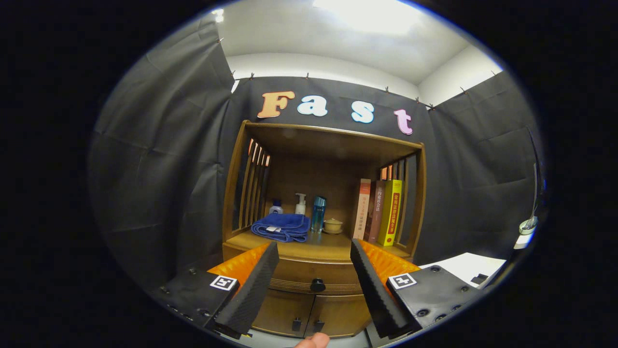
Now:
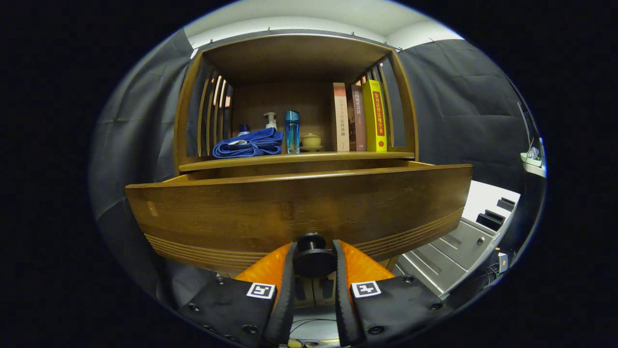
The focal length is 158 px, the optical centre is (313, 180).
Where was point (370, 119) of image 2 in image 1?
[385, 218]
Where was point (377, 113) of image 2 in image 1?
[392, 215]
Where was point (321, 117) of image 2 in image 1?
[345, 202]
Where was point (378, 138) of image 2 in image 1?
[388, 235]
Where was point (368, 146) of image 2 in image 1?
[378, 239]
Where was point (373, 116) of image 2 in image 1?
[389, 217]
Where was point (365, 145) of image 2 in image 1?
[376, 238]
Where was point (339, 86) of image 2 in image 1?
[365, 183]
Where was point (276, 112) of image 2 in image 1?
[307, 193]
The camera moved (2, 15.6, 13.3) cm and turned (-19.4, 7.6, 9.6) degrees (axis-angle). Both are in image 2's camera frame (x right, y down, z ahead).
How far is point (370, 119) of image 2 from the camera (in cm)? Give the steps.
In image 1: (385, 218)
Lens distortion: too large to triangulate
Depth by eye: about 45.4 cm
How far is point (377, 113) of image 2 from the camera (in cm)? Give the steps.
In image 1: (392, 215)
Lens distortion: too large to triangulate
Depth by eye: about 42.4 cm
